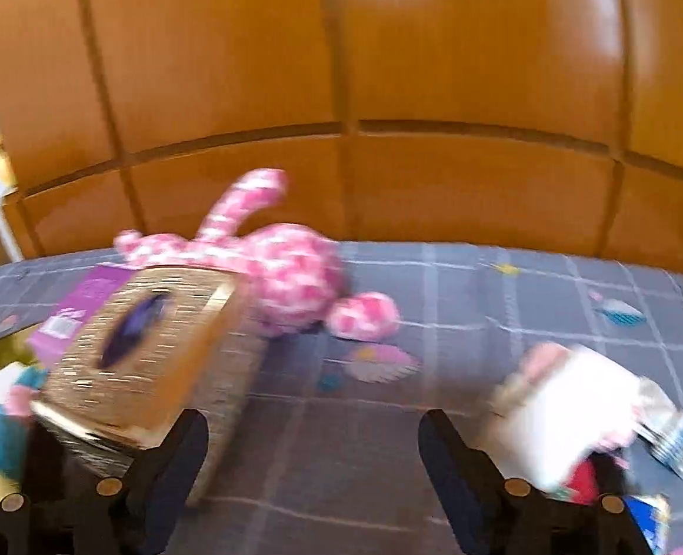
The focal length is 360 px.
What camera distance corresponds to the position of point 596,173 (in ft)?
1.30

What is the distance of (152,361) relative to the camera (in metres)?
0.20

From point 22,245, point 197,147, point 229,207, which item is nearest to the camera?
point 229,207

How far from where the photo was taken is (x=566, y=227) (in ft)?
1.48

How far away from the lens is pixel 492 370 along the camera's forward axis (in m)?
0.30

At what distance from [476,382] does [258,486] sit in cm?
19.9

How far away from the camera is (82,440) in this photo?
0.17 metres

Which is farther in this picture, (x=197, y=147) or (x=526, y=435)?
(x=197, y=147)

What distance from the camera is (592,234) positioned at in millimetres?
446

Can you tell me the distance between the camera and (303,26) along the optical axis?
0.37m

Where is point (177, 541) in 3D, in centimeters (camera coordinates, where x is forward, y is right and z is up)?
(18.0, -11.0, -17.9)

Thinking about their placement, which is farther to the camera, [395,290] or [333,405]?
[395,290]

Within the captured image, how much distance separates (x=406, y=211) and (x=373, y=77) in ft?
0.62

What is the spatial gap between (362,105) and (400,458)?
15.56 inches

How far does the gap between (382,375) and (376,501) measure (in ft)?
0.38

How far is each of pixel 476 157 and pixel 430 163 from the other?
0.06m

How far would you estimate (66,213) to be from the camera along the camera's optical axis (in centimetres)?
60.4

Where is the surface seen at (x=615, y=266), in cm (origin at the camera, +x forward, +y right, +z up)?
(42.1, 40.3, 2.8)

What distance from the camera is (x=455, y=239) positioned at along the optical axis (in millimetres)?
503

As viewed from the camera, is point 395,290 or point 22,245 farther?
point 22,245

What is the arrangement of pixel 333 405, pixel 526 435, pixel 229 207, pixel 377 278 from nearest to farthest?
pixel 526 435, pixel 333 405, pixel 229 207, pixel 377 278

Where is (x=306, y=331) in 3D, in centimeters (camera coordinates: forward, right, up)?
(35.8, -3.5, -5.4)

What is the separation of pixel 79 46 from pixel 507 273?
2.447 ft
